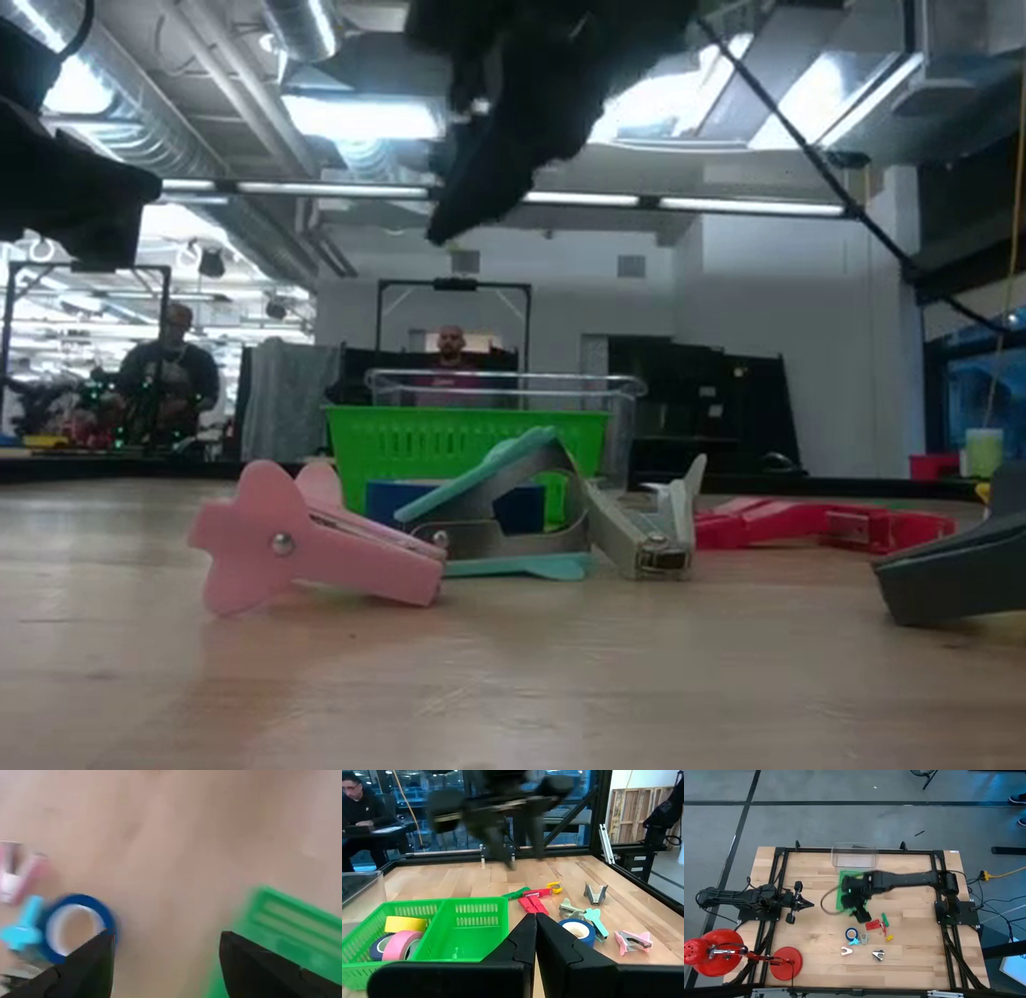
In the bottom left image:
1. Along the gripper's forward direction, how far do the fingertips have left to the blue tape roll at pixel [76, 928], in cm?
13.8 cm ahead.
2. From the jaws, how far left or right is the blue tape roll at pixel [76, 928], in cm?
That's 7.0 cm left.
